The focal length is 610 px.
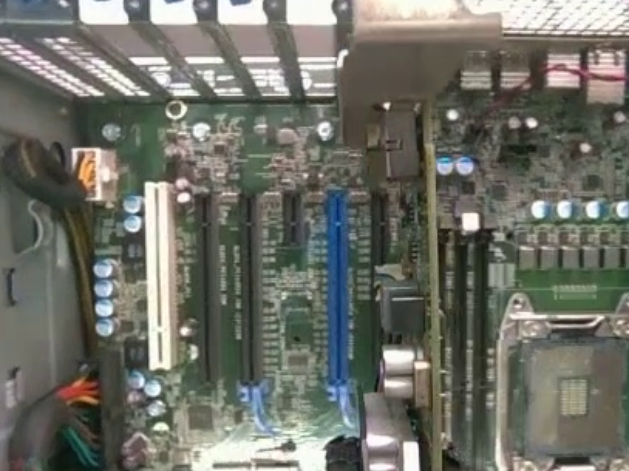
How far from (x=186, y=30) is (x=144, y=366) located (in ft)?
0.537

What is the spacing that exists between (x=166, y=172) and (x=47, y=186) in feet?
0.220

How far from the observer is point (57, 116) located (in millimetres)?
279

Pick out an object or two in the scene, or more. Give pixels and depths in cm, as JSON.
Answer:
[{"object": "gpu", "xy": [390, 467], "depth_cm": 11.8}, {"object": "processor socket", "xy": [569, 403], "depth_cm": 28.5}]

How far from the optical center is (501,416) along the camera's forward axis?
286 mm

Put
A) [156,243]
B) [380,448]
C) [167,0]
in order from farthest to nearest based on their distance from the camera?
[156,243] > [167,0] > [380,448]

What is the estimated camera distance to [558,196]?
0.287 m

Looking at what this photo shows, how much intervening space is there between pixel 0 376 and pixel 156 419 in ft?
0.273

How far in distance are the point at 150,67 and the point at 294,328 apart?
13.1cm

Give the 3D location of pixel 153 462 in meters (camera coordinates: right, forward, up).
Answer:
(-0.078, 0.294, -0.110)

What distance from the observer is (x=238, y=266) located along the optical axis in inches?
11.50

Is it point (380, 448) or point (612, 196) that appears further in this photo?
point (612, 196)

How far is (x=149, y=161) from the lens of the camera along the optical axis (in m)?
0.295

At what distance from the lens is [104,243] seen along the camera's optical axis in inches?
11.62

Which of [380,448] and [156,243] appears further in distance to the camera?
[156,243]

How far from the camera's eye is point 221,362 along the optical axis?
29.2cm

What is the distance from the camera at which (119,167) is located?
11.61 inches

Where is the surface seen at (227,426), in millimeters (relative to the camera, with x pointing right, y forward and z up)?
(-41, 292, -92)
